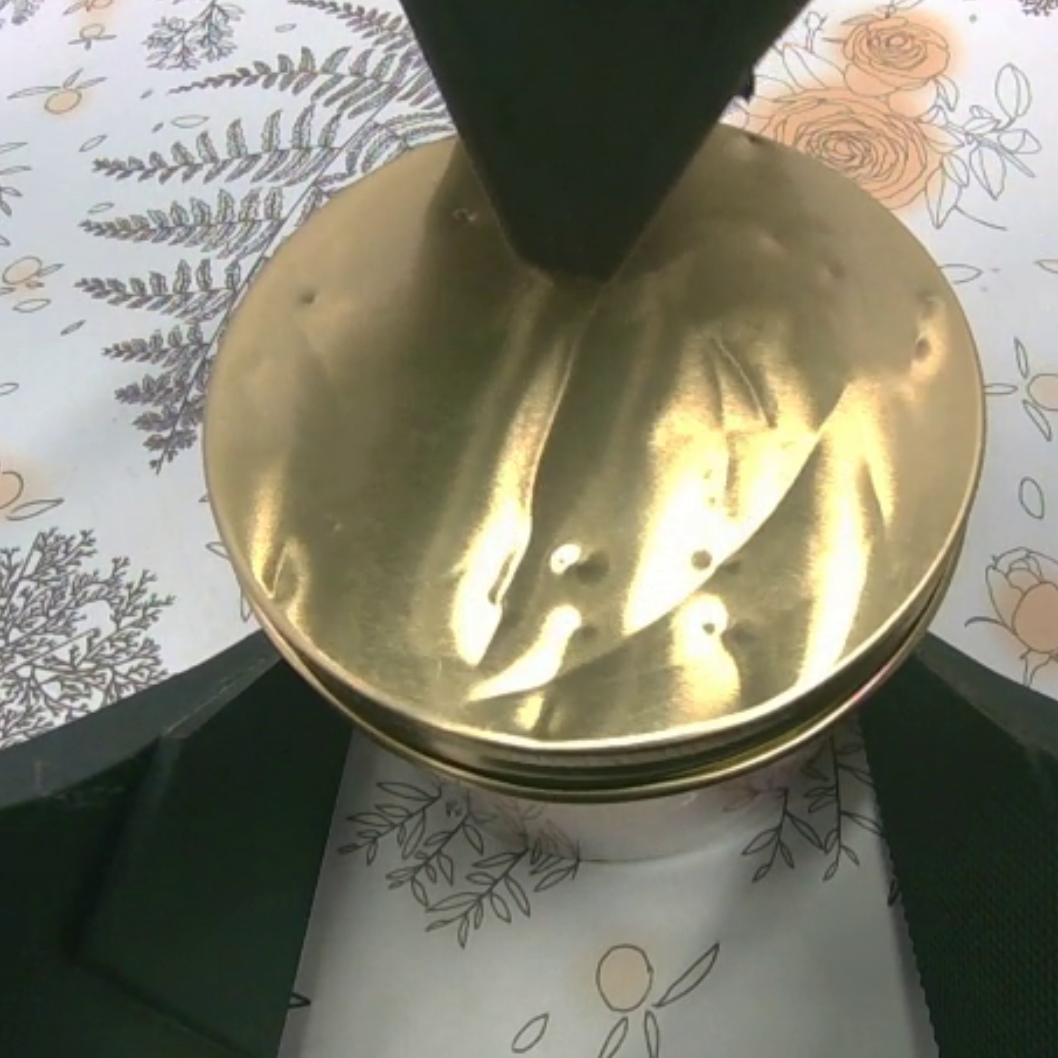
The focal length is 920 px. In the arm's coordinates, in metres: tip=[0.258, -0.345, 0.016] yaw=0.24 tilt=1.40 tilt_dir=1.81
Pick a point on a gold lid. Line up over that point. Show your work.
Gold lid: pixel (578, 533)
Going straight down, the gripper lands at: (601, 616)
Offset right in the picture ~ -0.002 m
Offset up in the picture ~ -0.018 m, after correcting for the viewing angle (in raw pixels, the point is above the landing spot)
Picture right, in the arm's axes = (cos(yaw), sin(yaw)) = (cos(0.24), sin(0.24)) = (0.971, 0.238)
Picture up, in the arm's axes = (-sin(yaw), cos(yaw)) = (-0.238, 0.971)
Move = offset right * picture right + offset up * picture up = -0.002 * (0.971, 0.238) + (-0.018) * (-0.238, 0.971) = (0.002, -0.018) m
New position = tip + move = (0.258, -0.345) + (0.002, -0.018) = (0.260, -0.363) m
Distance to move = sqrt(0.002**2 + (-0.018)**2) = 0.018 m
Lined up to begin with (within 0.02 m)? 0.018 < 0.02, so yes
